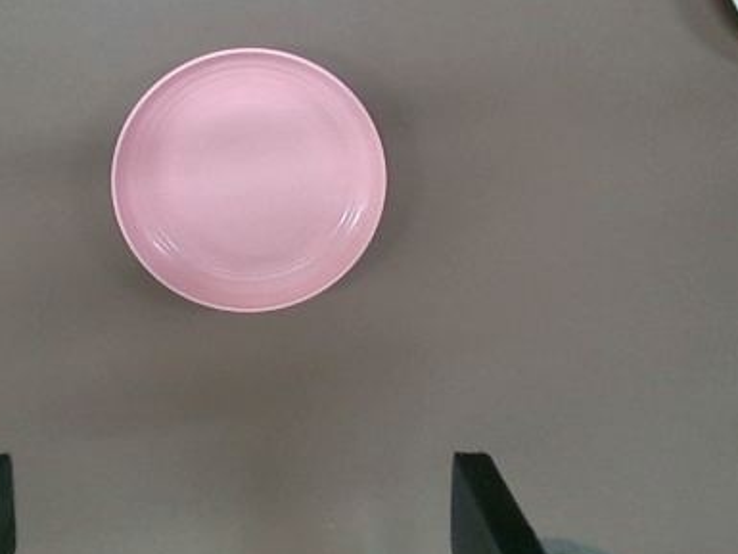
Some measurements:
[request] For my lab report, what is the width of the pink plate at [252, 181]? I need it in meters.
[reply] Side to side, the width of the pink plate at [252, 181] is about 0.198 metres.
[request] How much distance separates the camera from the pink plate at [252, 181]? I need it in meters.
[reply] The range from the camera to the pink plate at [252, 181] is 0.558 metres.
